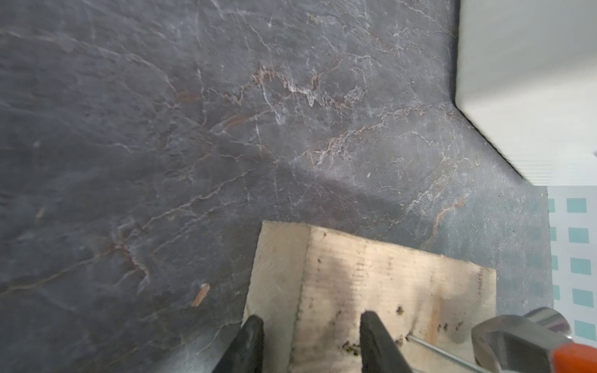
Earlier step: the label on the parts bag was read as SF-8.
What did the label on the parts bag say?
It said SF-8.
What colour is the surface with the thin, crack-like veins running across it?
It is dark grey with lighter, brownish veins.
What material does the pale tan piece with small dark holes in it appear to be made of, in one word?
Wood
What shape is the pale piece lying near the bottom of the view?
It is a rectangular block with straight edges.
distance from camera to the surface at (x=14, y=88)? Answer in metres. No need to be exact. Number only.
0.08
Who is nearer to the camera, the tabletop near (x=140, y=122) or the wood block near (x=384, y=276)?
tabletop
